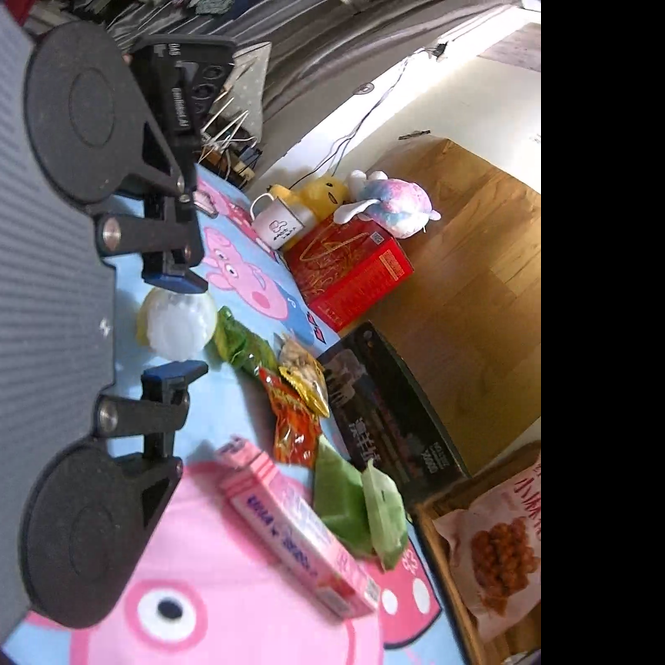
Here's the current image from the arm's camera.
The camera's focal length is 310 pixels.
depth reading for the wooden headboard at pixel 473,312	45.3cm
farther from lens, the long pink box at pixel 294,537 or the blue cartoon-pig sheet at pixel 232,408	the blue cartoon-pig sheet
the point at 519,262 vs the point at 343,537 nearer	the point at 343,537
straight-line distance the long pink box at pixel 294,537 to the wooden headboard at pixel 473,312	48.6cm
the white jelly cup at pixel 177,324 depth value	13.0cm
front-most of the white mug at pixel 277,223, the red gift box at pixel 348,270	the red gift box
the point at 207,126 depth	78.8cm
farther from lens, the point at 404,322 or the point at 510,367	the point at 404,322
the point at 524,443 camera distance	32.2cm
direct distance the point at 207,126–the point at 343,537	100.1cm
